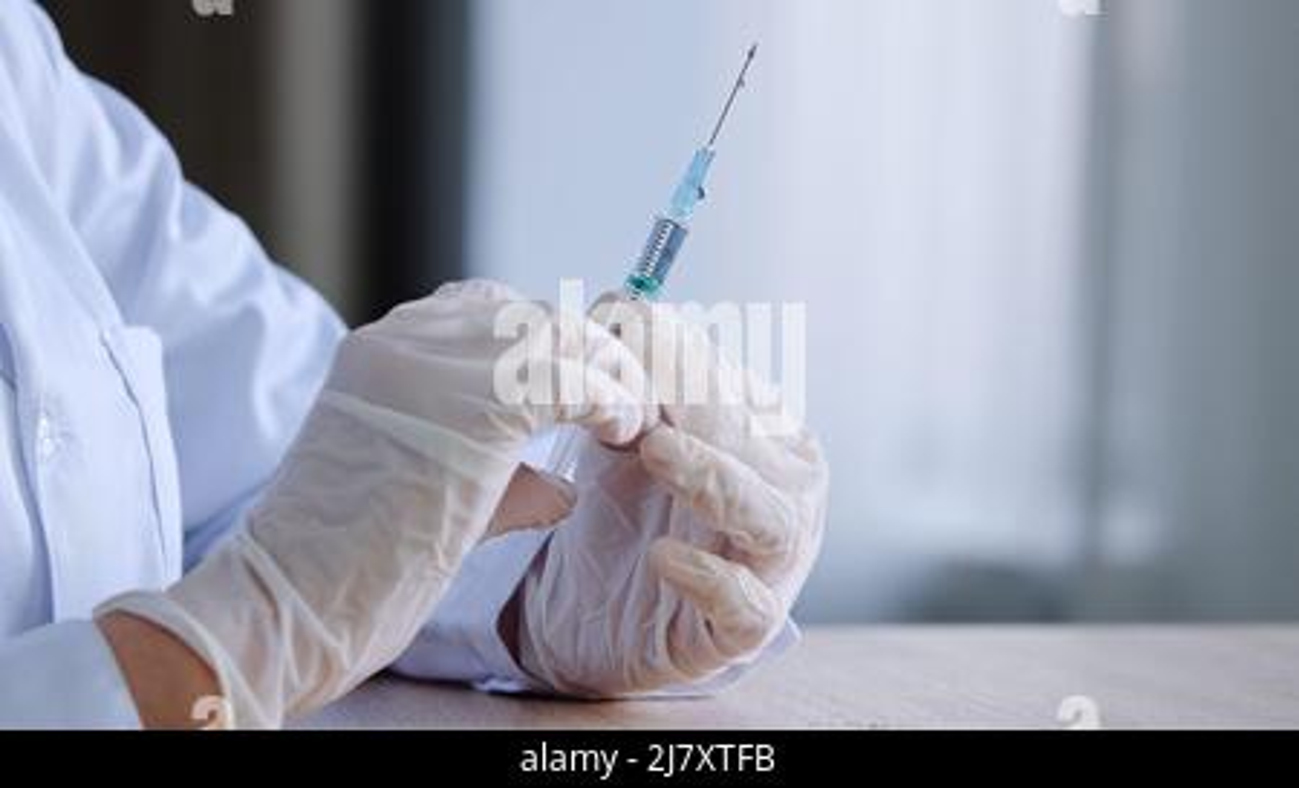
| estimated depth of the syringe barrel at pixel (656, 258) | 88.6 cm |
| distance from camera to the syringe at pixel (662, 252) | 88.8 cm |
| the white latex glove at pixel (379, 503) distance to camera | 76.2 cm |
